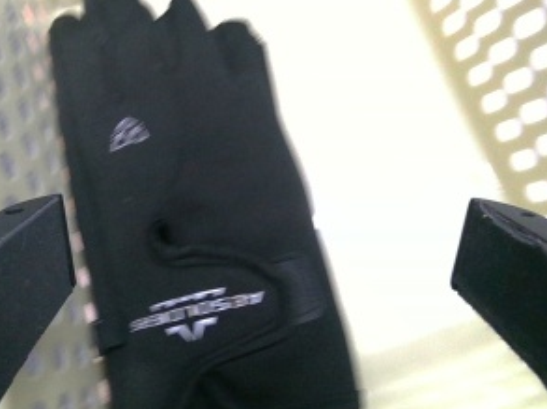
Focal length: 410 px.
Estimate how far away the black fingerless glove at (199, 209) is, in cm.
16.5
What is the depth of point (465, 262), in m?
0.084
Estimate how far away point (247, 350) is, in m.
0.148
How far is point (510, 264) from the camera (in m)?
0.072
